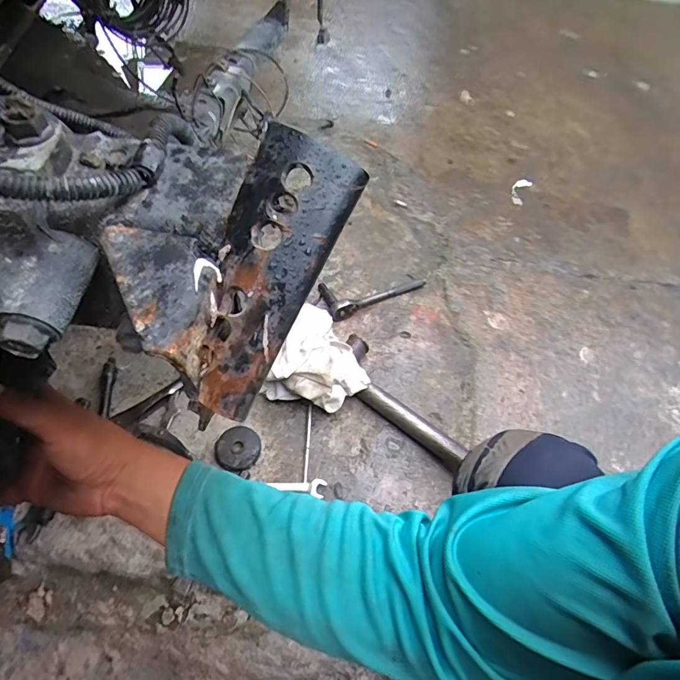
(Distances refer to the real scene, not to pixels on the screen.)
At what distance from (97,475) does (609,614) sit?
339 millimetres

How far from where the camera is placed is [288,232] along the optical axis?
20.8 cm

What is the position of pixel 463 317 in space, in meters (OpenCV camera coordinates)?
(0.238, -0.043, 0.860)

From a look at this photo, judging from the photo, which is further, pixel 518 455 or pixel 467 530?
pixel 518 455

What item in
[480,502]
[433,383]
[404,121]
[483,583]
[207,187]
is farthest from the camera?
[404,121]

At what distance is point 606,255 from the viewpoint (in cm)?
102.8

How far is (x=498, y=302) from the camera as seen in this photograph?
888 mm

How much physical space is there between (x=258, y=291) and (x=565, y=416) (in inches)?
29.04

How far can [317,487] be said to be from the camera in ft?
2.083

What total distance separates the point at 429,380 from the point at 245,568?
483 mm

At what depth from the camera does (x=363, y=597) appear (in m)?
0.308

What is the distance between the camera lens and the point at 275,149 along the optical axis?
21.1 centimetres

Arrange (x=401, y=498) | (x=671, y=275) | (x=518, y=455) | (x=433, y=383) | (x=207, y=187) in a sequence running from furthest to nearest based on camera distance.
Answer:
(x=671, y=275) > (x=433, y=383) > (x=401, y=498) > (x=518, y=455) > (x=207, y=187)

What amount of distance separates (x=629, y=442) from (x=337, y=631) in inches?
27.07

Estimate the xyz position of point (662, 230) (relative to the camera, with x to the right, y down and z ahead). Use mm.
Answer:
(800, -270, 1102)

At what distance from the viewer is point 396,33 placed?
123.5 cm

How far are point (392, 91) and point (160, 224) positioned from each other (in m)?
1.180

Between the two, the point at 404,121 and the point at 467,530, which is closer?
the point at 467,530

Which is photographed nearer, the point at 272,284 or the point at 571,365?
the point at 272,284

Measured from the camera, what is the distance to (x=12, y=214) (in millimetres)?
201

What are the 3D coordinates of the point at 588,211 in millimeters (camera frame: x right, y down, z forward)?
(636, -331, 1140)

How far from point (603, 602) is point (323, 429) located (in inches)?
19.32

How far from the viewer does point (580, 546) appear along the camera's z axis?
0.244 meters
